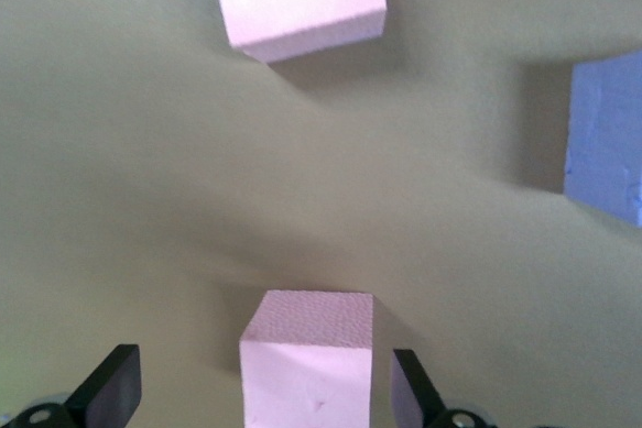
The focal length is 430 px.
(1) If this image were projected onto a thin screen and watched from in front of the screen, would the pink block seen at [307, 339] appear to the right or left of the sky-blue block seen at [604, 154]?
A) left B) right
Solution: A
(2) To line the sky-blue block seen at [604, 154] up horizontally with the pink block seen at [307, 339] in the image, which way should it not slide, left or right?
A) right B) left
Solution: A
